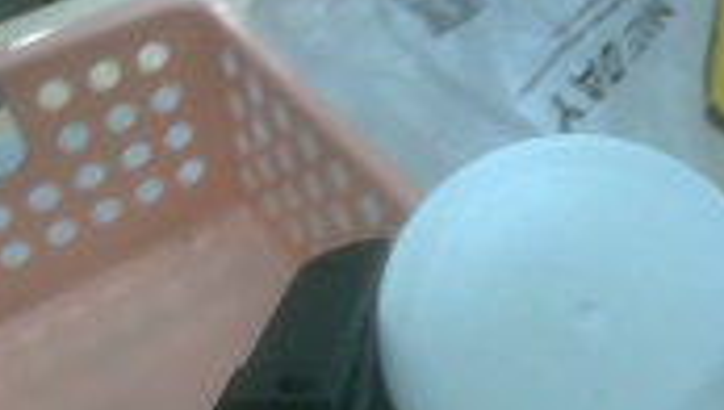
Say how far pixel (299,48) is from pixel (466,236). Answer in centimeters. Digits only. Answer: 23.7
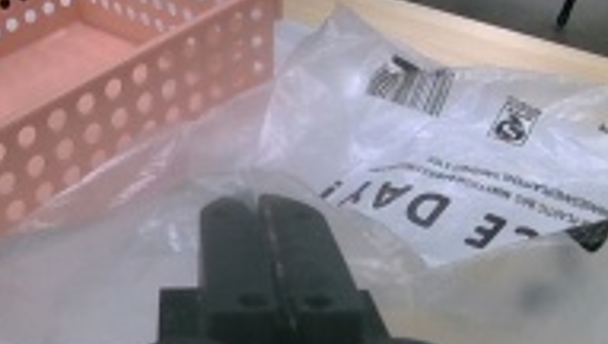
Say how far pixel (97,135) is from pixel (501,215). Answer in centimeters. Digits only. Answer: 17.3
